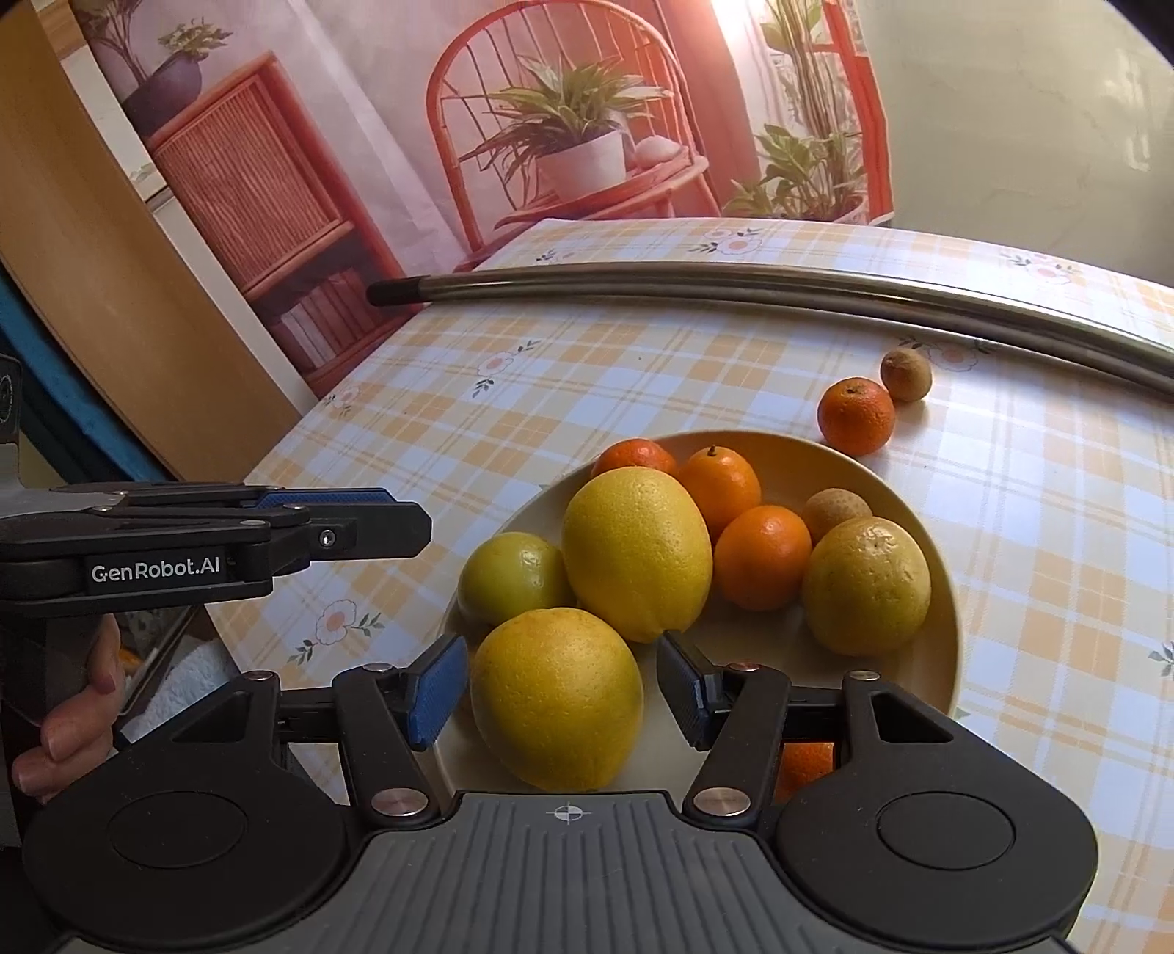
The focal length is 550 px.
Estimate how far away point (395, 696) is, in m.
0.094
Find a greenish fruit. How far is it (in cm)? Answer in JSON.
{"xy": [512, 574], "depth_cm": 20.4}
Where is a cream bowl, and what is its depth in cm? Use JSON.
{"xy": [946, 660], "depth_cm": 13.9}
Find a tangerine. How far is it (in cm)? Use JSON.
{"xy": [855, 416], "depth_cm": 21.7}
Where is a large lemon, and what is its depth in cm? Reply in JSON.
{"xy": [636, 555], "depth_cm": 17.8}
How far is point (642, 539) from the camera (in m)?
0.178
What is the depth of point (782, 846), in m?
0.047
